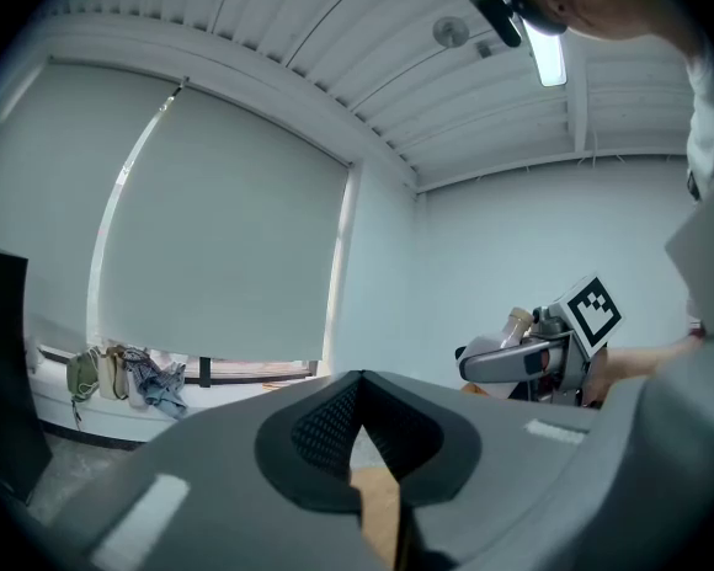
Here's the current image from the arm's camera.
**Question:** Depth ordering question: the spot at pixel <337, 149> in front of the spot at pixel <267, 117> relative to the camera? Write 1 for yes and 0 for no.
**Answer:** 0

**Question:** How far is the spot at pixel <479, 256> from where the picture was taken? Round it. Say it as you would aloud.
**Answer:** One hundred seventy centimetres

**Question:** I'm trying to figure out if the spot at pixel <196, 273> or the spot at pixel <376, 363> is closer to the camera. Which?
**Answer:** The spot at pixel <196, 273>

